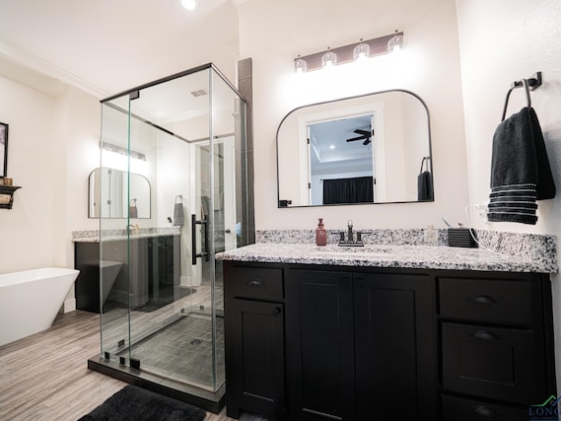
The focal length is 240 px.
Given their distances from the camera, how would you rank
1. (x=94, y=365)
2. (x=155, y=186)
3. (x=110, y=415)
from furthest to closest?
(x=155, y=186), (x=94, y=365), (x=110, y=415)

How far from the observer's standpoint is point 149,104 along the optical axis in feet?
7.50

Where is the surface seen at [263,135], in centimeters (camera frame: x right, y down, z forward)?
(-15, -66, 210)

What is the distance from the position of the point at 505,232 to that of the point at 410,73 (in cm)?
123

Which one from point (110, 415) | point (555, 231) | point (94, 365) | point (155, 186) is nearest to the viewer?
point (555, 231)

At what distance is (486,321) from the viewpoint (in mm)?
1011

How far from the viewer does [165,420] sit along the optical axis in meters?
1.39

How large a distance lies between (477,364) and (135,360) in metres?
2.20

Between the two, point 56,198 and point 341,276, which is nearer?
point 341,276

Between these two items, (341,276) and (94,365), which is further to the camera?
(94,365)

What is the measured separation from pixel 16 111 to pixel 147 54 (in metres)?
1.77

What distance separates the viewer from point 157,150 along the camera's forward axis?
8.90ft

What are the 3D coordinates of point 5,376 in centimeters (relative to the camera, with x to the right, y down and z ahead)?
(-208, 125, 180)

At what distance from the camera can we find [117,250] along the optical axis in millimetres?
2485

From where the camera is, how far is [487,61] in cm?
134

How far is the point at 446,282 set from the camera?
1.07 meters

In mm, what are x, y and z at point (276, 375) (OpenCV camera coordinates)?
(-22, 889, 1295)

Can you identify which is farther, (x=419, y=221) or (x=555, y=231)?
(x=419, y=221)

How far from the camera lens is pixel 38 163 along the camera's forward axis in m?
3.03

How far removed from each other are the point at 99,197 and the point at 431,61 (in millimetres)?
3987

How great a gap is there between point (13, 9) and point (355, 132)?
10.2 feet

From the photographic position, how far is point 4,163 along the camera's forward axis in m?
2.70

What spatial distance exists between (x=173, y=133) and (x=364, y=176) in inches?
85.4
